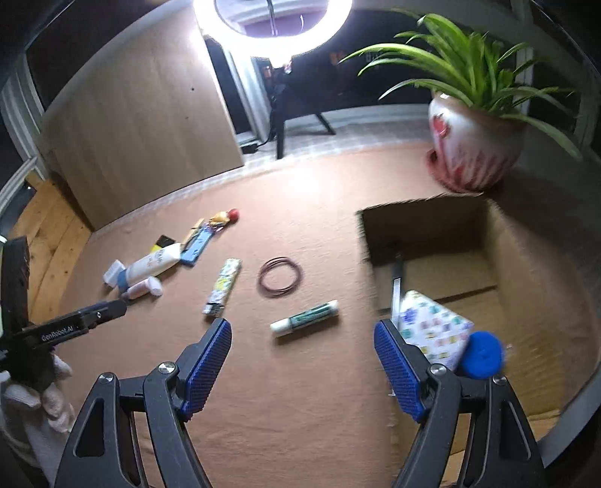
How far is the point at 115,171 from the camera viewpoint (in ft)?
1.382

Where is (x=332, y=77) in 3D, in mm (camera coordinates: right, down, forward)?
(79, -458, 443)

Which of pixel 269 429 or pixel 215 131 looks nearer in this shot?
pixel 269 429

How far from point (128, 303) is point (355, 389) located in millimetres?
373

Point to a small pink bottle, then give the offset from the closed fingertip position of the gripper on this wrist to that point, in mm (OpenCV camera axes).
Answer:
[145, 288], offset (-243, 8, 172)

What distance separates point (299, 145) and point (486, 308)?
1.534 feet

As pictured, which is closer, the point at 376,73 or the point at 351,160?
the point at 351,160

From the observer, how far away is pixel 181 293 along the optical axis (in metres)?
0.298

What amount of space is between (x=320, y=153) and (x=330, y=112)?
7.69 inches

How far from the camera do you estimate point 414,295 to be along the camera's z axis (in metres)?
0.195

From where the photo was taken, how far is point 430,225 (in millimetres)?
238

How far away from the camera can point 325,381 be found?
0.199m

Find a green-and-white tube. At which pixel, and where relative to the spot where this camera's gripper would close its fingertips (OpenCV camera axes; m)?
(306,316), offset (0.004, 0.020, 0.098)

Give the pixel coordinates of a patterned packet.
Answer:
(431, 330)

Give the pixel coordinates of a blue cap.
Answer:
(122, 279)

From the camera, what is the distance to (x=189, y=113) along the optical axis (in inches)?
14.57

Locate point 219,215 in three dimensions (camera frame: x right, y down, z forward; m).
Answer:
(-0.131, -0.072, 0.351)

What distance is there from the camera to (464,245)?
23.6cm

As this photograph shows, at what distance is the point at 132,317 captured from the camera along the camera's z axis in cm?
29.3

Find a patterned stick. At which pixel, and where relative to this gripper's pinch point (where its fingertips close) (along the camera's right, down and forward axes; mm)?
(223, 284), offset (-98, -6, 149)

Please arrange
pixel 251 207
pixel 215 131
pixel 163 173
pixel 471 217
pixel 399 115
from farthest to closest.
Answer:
pixel 399 115 → pixel 163 173 → pixel 215 131 → pixel 251 207 → pixel 471 217

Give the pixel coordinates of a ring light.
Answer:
(274, 22)
